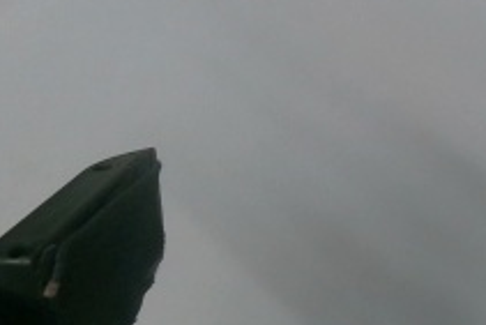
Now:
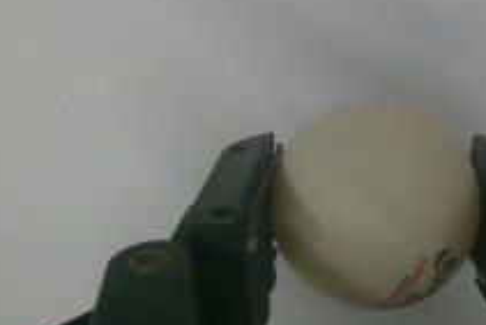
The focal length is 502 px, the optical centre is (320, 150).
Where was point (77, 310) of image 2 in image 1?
out of view
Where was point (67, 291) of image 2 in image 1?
out of view
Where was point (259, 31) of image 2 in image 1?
[307, 322]
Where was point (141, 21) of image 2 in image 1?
[219, 311]
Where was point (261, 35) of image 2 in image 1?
out of view
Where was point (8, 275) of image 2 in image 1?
out of view
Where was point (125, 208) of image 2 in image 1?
out of view
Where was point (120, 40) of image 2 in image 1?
out of view
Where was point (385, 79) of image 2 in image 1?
out of view
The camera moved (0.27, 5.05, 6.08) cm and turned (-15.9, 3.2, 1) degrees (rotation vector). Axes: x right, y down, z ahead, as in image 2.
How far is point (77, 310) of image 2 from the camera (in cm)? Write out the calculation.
Same point in image 1: out of view, so can't triangulate
Depth by eye: about 14.6 cm
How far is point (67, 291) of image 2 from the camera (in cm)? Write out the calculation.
Same point in image 1: out of view, so can't triangulate
Depth by eye: about 14.6 cm
